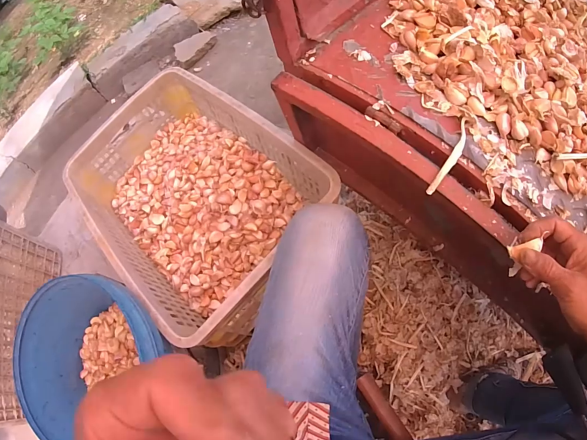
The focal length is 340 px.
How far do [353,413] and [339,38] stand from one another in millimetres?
499

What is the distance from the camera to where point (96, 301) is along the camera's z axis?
1.969ft

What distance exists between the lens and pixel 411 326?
0.618 m

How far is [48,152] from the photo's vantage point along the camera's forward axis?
1.069 meters

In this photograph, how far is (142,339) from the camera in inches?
15.99

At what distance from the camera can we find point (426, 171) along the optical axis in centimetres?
34.3

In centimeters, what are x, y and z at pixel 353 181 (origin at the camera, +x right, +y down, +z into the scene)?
(10.4, -6.8, 58.4)

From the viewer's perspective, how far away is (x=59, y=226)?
94.6 cm

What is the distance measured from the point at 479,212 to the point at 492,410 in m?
0.409

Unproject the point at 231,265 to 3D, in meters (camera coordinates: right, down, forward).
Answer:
(-0.125, 0.090, 0.666)

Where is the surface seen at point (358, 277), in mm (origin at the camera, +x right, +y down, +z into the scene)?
(80, 70, 403)

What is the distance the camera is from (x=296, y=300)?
370 millimetres

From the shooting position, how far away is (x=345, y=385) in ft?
1.200

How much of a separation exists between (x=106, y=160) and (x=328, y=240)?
2.101 ft

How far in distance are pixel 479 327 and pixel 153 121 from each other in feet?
2.970

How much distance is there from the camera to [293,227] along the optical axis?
0.414 metres
